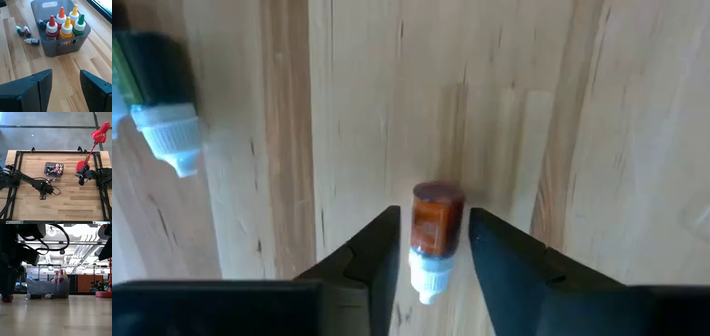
The TCP must translate sideways to align with the white cap at 174,133, by 91 mm to the left.
In image space, the end effector points at the white cap at 174,133 after moving up.
In the left-right direction, the small food coloring bottle at 436,230 is displaced from the claw by 2 mm to the left.
